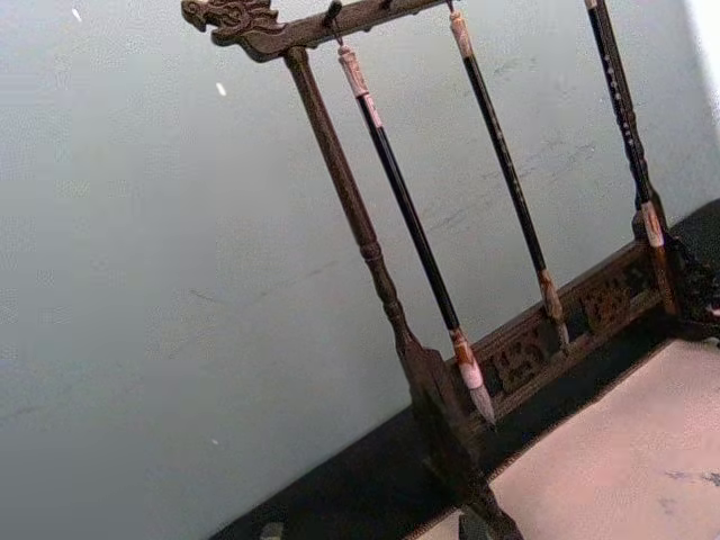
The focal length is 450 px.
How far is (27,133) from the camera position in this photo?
0.32 meters

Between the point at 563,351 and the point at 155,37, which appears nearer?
the point at 563,351

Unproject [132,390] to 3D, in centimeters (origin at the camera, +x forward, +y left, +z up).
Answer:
(39.2, 20.4, -11.4)

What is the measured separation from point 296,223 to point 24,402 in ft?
0.89

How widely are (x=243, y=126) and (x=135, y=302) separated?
0.574 ft

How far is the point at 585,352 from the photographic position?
11.87 inches

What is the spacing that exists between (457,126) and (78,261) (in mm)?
362

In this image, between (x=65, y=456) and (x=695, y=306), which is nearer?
(x=695, y=306)

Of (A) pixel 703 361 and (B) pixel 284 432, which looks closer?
(A) pixel 703 361

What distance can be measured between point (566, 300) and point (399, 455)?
0.585ft

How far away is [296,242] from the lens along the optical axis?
41.2 centimetres

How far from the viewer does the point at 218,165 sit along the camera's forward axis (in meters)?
0.37

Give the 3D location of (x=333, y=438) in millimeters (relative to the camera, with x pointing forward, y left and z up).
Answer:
(472, 30, -187)

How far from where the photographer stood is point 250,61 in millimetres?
361

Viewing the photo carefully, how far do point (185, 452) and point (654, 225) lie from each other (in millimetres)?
450

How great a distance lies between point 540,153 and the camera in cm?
48.7

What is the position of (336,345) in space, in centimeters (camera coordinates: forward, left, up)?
(45.0, 2.5, -8.4)

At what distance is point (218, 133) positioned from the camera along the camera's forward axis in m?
0.36

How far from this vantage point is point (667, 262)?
0.33 m

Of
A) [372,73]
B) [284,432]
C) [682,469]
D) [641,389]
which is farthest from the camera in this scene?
[284,432]

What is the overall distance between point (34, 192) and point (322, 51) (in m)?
0.25

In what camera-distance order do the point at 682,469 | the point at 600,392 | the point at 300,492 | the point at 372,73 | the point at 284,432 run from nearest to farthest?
1. the point at 682,469
2. the point at 600,392
3. the point at 300,492
4. the point at 372,73
5. the point at 284,432

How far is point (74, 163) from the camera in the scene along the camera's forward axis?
1.101 feet
